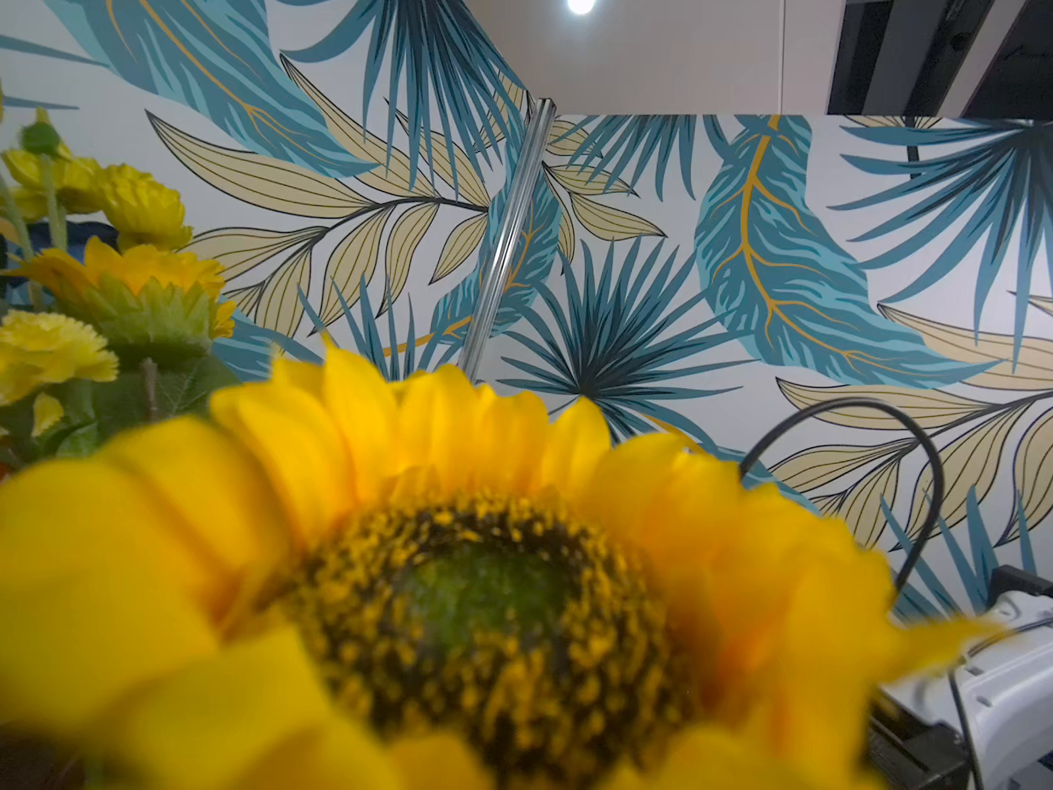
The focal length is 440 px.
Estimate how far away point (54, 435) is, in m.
0.18
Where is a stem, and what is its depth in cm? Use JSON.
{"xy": [148, 363], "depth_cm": 22.3}
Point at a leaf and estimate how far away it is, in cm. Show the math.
Location: (275, 185)
Edges: (245, 201), (261, 154)
Size in the image = √((261 - 245)² + (201 - 154)²) = 50 px
Real size ≈ 5.6 cm
Distance from the camera = focal length · real size / size in the image = 440 · 5.6 / 50 = 49.3 cm
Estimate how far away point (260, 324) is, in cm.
57.8
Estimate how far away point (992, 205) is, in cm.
56.2
